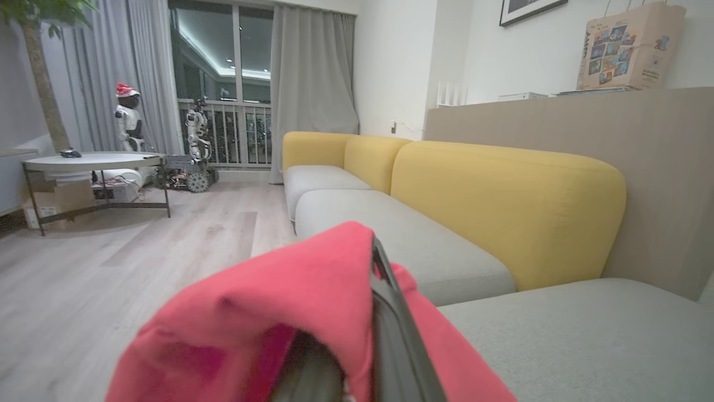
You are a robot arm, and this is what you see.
- How far does the spot at pixel (x=267, y=33) lie from the point of view of this shot? Use meters. Just the number.
= 3.47
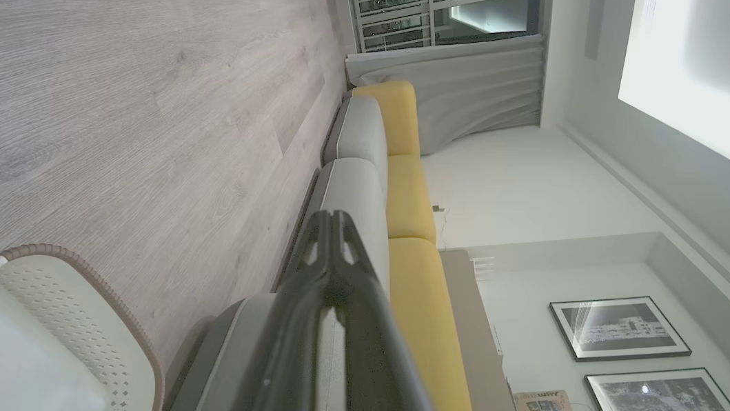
- How far does the spot at pixel (x=651, y=232) lie from the point of view of this shot? Use meters. Just the number.
= 2.44
